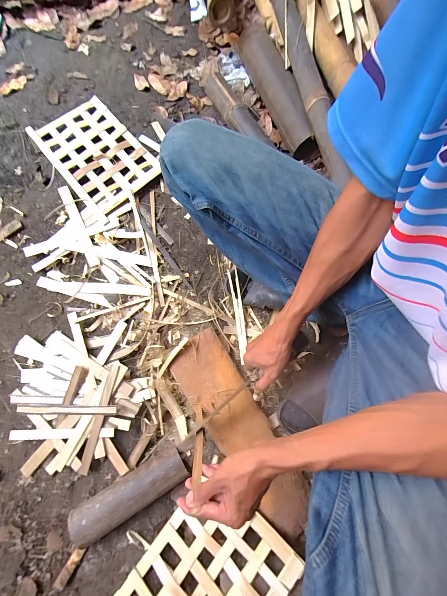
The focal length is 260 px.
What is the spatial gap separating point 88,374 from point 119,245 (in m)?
0.320

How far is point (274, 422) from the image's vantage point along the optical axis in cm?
58.0

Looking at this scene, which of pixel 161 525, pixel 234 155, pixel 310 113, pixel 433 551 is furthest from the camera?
pixel 310 113

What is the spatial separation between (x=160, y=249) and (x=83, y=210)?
0.757ft

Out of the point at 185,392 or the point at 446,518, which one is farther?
the point at 185,392

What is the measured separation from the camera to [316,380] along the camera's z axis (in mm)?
555

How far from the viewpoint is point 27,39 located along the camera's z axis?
0.838 metres

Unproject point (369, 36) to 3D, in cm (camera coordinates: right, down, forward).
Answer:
(41.9, -75.2, 75.7)

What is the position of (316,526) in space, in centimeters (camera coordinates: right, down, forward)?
(10.1, 24.8, 28.6)

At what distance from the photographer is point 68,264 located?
666mm

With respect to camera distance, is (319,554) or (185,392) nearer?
(319,554)

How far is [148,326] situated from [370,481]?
492 mm

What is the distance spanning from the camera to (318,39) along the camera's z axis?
742 mm

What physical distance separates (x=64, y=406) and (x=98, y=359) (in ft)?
0.375

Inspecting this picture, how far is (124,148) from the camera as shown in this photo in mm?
737

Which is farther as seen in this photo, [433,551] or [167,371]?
[167,371]

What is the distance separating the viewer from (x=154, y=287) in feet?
2.129

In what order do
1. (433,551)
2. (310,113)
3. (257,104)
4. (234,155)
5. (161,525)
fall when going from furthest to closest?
(257,104), (310,113), (161,525), (234,155), (433,551)

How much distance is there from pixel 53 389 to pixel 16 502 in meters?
0.226

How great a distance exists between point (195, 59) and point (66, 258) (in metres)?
0.744

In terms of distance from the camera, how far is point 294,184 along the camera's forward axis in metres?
0.384

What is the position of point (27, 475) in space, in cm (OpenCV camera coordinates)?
(-41.0, 37.1, 55.0)

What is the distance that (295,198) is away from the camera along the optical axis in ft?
1.260
